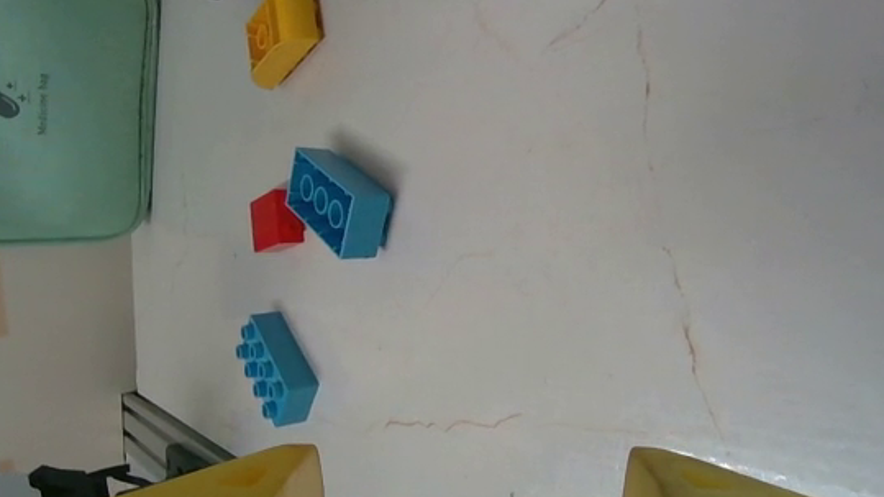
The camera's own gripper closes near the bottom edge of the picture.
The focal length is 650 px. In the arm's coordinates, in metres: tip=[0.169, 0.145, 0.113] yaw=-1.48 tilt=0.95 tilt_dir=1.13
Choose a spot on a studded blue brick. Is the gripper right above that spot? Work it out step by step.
Studded blue brick: at (333, 197)
Spot straight below the gripper: (791, 371)
Offset right in the picture: about -0.201 m
Offset up in the picture: about 0.046 m
Picture right, in the arm's axes = (cos(yaw), sin(yaw)) = (cos(-1.48), sin(-1.48)) = (0.091, -0.996)
Picture up, in the arm's axes = (-sin(yaw), cos(yaw)) = (0.996, 0.091)
Move = offset right * picture right + offset up * picture up = -0.201 * (0.091, -0.996) + 0.046 * (0.996, 0.091) = (0.028, 0.204) m
New position = tip + move = (0.169, 0.145) + (0.028, 0.204) = (0.197, 0.349) m
Length of the move = sqrt(0.028^2 + 0.204^2) = 0.206 m
Lined up (within 0.02 m)? 0.206 >= 0.02, so no
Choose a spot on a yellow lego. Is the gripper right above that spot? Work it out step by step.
Yellow lego: at (282, 31)
Spot straight below the gripper: (791, 371)
Offset right in the picture: about -0.255 m
Offset up in the picture: about 0.135 m
Picture right, in the arm's axes = (cos(yaw), sin(yaw)) = (cos(-1.48), sin(-1.48)) = (0.091, -0.996)
Picture up, in the arm's axes = (-sin(yaw), cos(yaw)) = (0.996, 0.091)
Move = offset right * picture right + offset up * picture up = -0.255 * (0.091, -0.996) + 0.135 * (0.996, 0.091) = (0.111, 0.266) m
New position = tip + move = (0.169, 0.145) + (0.111, 0.266) = (0.280, 0.411) m
Length of the move = sqrt(0.111^2 + 0.266^2) = 0.288 m
Lined up (within 0.02 m)? 0.288 >= 0.02, so no
